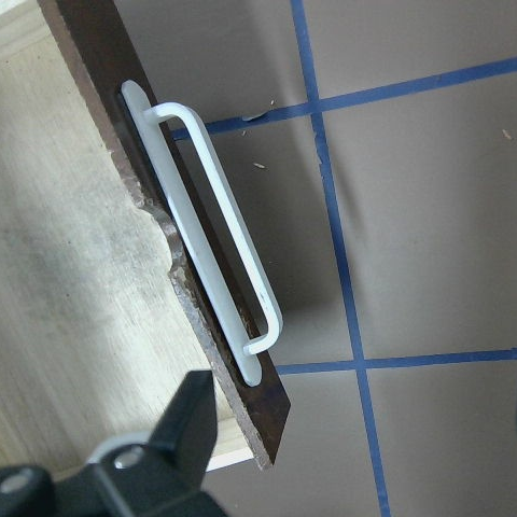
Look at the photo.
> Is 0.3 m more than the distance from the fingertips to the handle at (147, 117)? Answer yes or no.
yes
